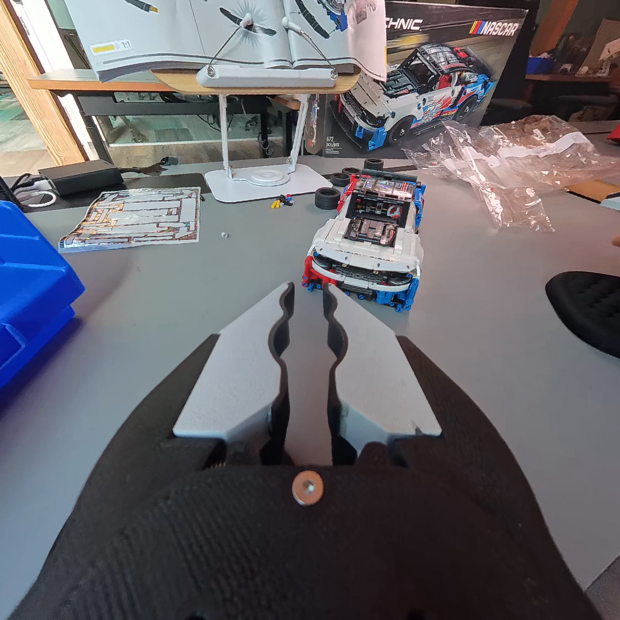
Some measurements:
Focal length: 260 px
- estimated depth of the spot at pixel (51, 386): 0.197 metres
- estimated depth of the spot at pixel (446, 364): 0.229 metres
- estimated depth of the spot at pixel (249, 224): 0.391 metres
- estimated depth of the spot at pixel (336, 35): 0.387 metres
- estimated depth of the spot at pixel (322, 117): 0.606 metres
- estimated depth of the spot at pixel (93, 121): 1.498 metres
